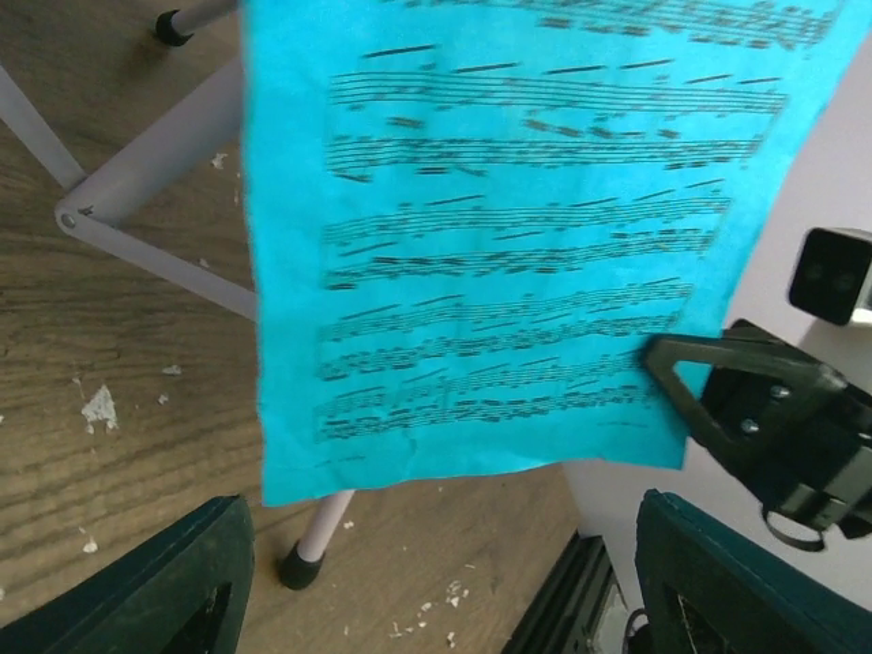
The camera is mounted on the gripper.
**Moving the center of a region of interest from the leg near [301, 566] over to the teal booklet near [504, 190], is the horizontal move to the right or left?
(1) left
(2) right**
(2) right

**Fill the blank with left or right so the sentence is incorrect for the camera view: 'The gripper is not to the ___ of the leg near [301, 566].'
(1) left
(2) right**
(2) right

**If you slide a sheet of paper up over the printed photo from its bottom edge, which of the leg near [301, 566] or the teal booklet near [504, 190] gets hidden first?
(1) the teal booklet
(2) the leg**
(2) the leg

